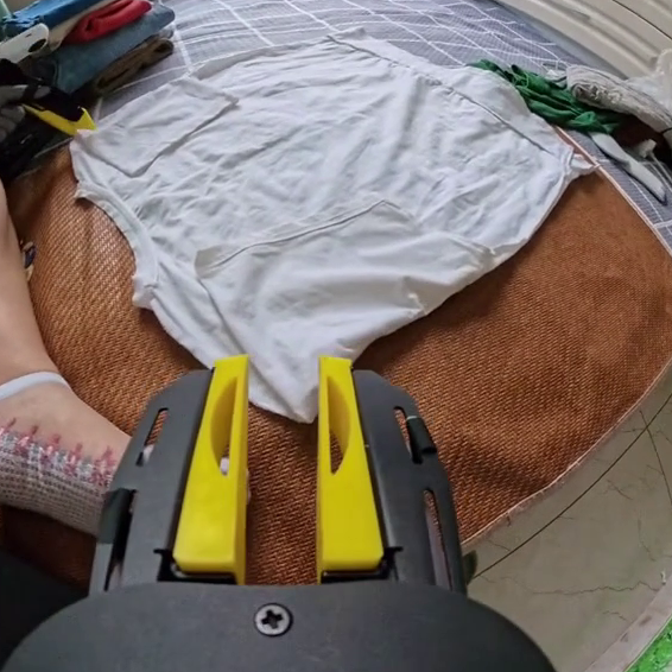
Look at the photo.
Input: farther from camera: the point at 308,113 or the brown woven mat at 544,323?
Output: the point at 308,113
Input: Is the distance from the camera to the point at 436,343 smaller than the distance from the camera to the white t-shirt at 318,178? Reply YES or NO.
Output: YES
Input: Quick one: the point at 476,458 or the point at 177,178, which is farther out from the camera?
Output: the point at 177,178
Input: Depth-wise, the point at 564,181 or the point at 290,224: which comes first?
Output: the point at 290,224
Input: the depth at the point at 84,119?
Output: 0.461 m
